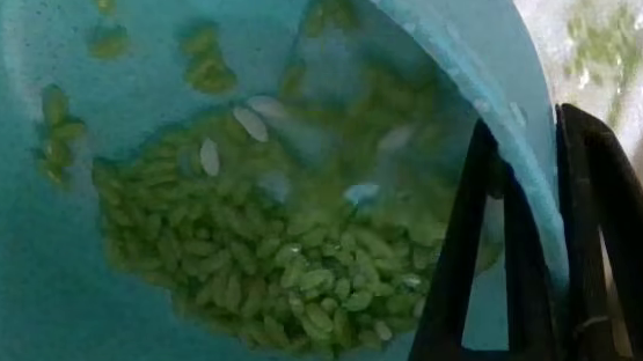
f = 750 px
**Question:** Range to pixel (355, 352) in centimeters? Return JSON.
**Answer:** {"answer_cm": 18.0}

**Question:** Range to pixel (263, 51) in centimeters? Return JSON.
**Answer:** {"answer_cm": 16.7}

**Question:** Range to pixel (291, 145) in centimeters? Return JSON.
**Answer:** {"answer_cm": 17.4}

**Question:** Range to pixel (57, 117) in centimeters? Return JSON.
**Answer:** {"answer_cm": 17.9}

